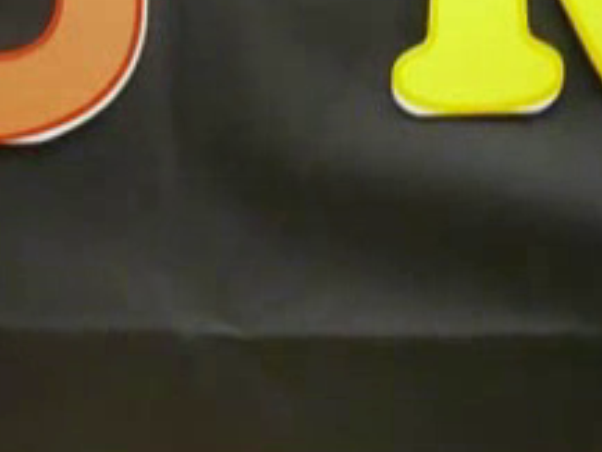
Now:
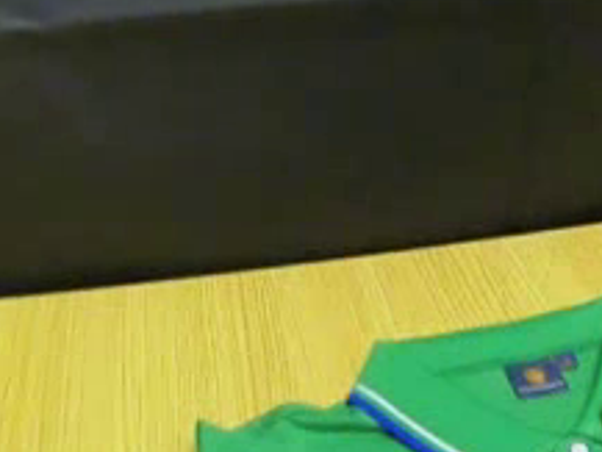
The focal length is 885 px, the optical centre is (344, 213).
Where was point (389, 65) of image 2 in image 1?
[513, 381]
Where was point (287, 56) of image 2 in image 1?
[431, 370]
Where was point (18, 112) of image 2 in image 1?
[221, 389]
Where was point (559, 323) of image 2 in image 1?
out of view
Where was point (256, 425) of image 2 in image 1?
out of view
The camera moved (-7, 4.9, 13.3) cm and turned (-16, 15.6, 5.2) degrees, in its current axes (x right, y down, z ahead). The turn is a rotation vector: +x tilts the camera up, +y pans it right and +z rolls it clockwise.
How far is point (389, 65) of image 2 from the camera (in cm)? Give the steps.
Same point in image 1: (513, 381)
Lens distortion: too large to triangulate
Estimated depth ≈ 47.6 cm
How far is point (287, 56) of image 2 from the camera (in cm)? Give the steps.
Same point in image 1: (431, 370)
Lens distortion: too large to triangulate
Estimated depth ≈ 46.2 cm
